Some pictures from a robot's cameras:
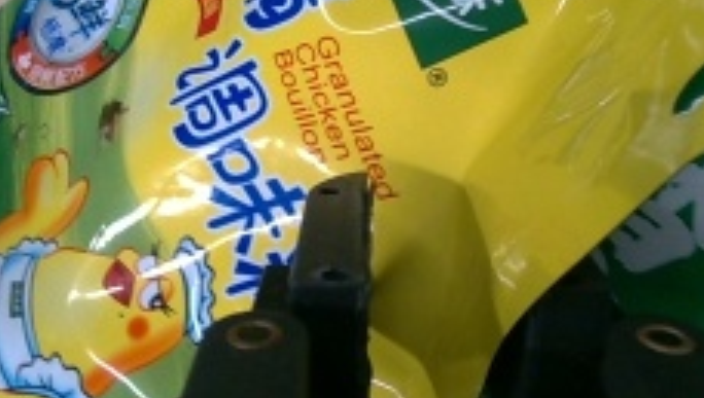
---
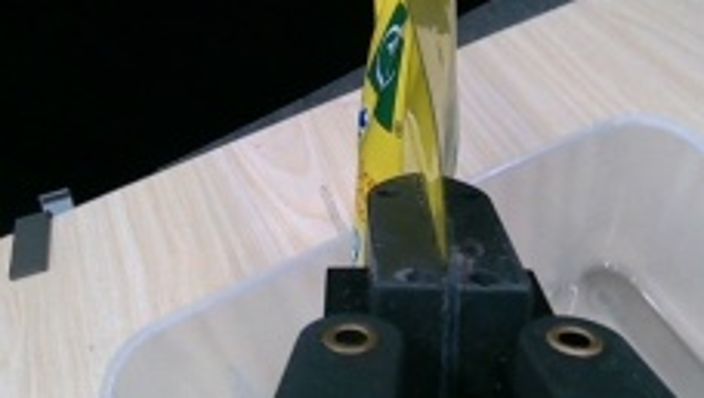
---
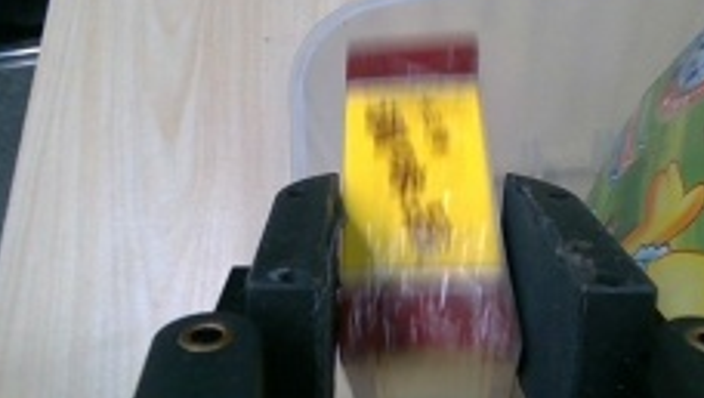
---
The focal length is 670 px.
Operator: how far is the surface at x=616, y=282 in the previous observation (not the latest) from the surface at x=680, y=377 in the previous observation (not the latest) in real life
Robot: It's about 2.0 inches.
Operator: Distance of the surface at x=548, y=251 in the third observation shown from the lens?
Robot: Maybe 3.2 inches.
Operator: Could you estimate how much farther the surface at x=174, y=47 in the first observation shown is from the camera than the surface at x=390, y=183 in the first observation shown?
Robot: Just about 1.1 inches.
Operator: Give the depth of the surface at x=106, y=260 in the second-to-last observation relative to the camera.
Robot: It's roughly 14.9 inches from the lens.
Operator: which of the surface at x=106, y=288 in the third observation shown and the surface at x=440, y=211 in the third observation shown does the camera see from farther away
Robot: The surface at x=106, y=288 in the third observation shown, it's more distant.
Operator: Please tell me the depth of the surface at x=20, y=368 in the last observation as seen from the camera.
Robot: About 9.5 inches.
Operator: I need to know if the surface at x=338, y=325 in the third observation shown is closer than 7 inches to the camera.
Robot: yes
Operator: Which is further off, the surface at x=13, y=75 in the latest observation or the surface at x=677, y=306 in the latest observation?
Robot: It's the surface at x=13, y=75 in the latest observation.
